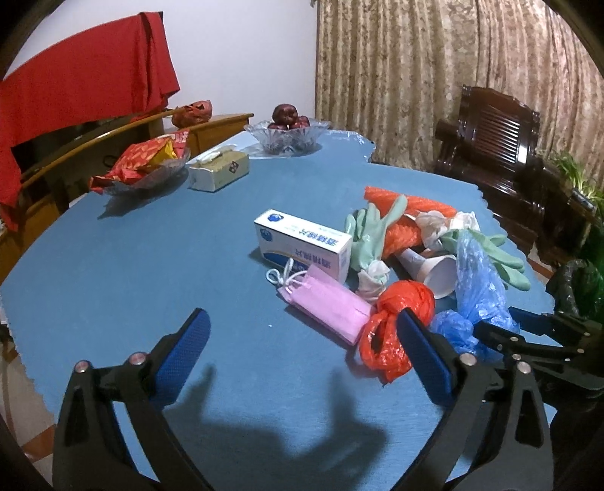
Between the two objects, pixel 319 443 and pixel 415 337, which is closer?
pixel 415 337

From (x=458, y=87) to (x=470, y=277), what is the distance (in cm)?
210.3

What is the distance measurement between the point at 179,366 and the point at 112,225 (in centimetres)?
47.9

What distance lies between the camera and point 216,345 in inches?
7.35

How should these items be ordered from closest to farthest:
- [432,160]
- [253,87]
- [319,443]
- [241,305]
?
[319,443] < [241,305] < [253,87] < [432,160]

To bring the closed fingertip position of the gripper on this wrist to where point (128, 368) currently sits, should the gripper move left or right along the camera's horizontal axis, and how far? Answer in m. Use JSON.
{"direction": "left", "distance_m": 0.062}

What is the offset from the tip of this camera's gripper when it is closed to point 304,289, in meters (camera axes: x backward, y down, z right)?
(-0.078, 0.003, 0.000)

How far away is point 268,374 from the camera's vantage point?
167 millimetres

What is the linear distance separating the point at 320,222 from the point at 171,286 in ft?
0.73

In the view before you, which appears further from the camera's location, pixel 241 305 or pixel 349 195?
pixel 349 195

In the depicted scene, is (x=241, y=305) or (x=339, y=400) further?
(x=241, y=305)

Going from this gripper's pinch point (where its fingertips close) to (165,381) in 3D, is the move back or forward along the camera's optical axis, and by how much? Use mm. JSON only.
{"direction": "back", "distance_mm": 67}

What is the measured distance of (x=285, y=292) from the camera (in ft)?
0.74

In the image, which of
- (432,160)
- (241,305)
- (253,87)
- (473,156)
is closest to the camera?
(241,305)

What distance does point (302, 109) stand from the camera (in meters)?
2.19

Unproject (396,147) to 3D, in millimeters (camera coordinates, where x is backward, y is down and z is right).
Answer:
(-2001, -985, 912)

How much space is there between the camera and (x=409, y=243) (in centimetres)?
23.7

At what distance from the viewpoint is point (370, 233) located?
0.23 meters

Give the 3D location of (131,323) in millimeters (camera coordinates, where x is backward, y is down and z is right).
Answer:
(-197, 84, -193)

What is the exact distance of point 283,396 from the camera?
15.2 cm

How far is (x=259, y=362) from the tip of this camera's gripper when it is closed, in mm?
85

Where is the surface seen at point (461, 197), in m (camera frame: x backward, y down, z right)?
(-0.418, -0.111, 0.345)

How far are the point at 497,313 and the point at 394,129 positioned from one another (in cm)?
225.6

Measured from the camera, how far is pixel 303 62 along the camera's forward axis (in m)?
1.87

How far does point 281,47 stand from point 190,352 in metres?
2.47

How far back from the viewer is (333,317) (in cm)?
18.8
